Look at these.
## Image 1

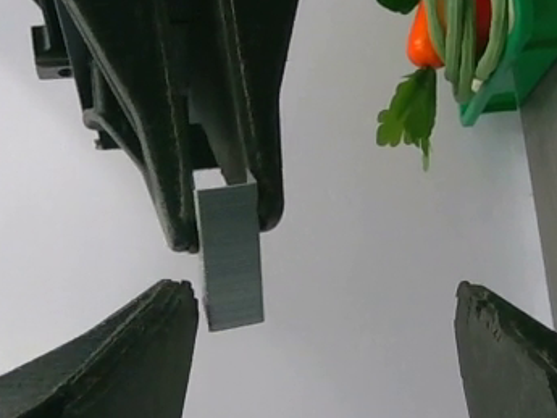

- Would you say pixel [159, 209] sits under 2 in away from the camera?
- no
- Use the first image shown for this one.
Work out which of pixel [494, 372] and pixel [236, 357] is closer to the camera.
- pixel [494, 372]
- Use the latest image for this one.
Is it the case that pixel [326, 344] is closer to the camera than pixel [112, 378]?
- no
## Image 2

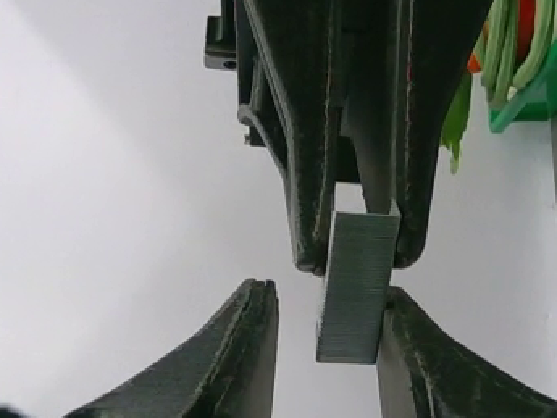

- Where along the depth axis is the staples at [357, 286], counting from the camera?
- approximately 4.7 in
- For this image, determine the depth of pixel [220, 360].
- approximately 3.8 in
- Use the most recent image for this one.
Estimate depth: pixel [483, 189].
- approximately 26.4 in
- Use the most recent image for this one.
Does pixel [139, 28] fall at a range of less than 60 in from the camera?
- yes
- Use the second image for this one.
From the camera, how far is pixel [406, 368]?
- approximately 3.6 in
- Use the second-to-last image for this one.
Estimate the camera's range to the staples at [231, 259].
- approximately 5.2 in
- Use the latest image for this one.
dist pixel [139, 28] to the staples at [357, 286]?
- approximately 26.7 in
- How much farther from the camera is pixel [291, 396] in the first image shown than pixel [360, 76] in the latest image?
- 18.7 in
